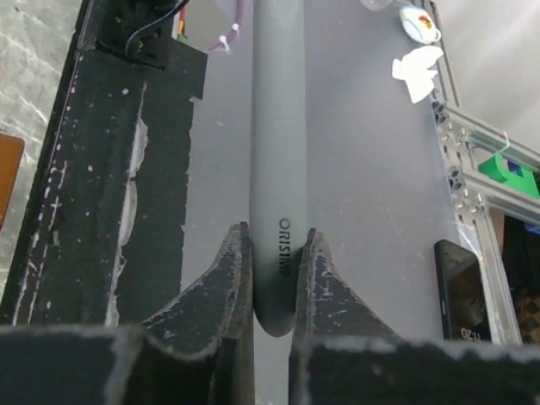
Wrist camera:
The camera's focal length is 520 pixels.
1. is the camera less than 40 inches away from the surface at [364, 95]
Yes.
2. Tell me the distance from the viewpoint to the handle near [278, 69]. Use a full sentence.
The distance between the camera and the handle near [278, 69] comes out to 5.3 inches.
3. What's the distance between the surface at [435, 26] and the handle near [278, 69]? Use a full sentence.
The Euclidean distance from the surface at [435, 26] to the handle near [278, 69] measures 35.3 inches.
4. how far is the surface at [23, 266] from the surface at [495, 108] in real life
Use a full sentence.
The vector from the surface at [495, 108] to the surface at [23, 266] has a length of 54.3 inches.
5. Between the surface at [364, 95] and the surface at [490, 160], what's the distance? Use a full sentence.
The Euclidean distance from the surface at [364, 95] to the surface at [490, 160] measures 10.8 inches.
